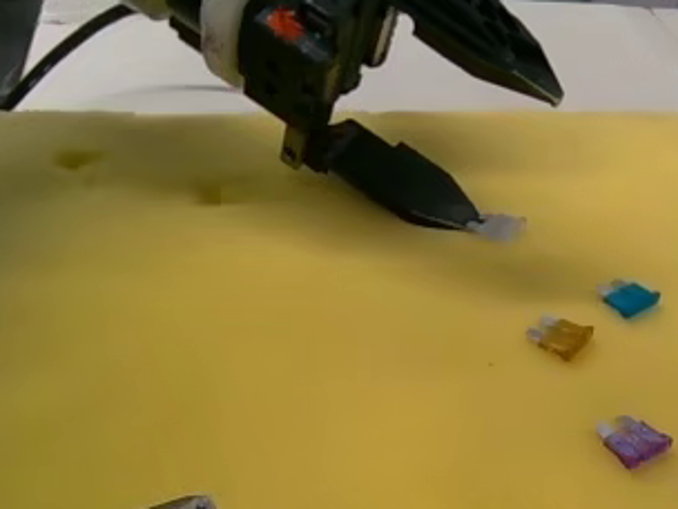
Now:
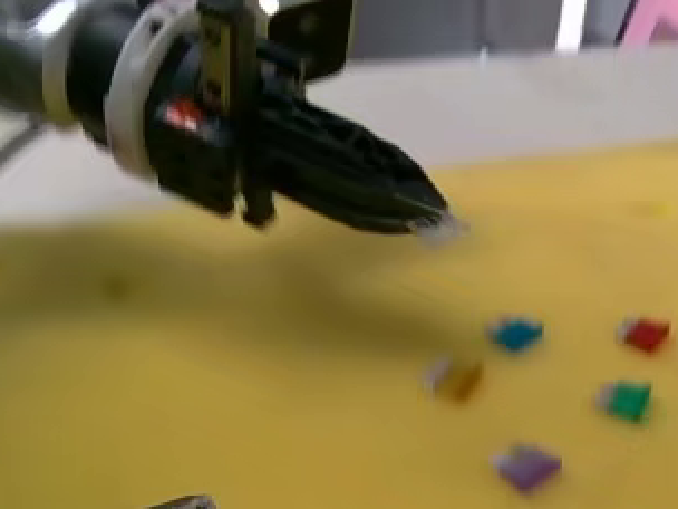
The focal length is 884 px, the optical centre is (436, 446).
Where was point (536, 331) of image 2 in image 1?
[651, 299]
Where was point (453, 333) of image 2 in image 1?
[563, 291]
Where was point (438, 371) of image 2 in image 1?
[544, 329]
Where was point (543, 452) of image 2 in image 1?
[652, 428]
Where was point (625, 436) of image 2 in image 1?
out of view
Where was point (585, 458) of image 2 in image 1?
out of view
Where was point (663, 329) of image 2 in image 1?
out of view
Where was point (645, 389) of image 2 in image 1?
out of view
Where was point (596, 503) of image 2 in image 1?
out of view
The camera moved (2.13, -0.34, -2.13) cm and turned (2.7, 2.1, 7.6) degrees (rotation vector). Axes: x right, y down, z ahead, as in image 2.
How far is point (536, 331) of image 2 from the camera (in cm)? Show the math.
Match in image 1: (651, 299)
Lens distortion: small
With the camera's turn undone = (651, 299) rotated by (-2.7, -2.1, -7.6) degrees = (597, 318)
Shift in x = 597 - 536 = 61 px
Pixels from centre = 597 - 436 = 161 px
Depth = (focal length × move right - pixels from centre × move ahead) / shift = (884 × 2.13 - 161 × (-2.13)) / 61 = (1882.92 - (-342.93)) / 61 = 2225.85 / 61 = 36.5 cm
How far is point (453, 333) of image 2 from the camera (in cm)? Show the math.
Match in image 1: (563, 291)
Lens distortion: small
With the camera's turn undone = (563, 291) rotated by (-2.7, -2.1, -7.6) degrees = (511, 321)
Shift in x = 511 - 453 = 58 px
Pixels from centre = 511 - 436 = 75 px
Depth = (focal length × move right - pixels from centre × move ahead) / shift = (884 × 2.13 - 75 × (-2.13)) / 58 = (1882.92 - (-159.75)) / 58 = 2042.67 / 58 = 35.2 cm
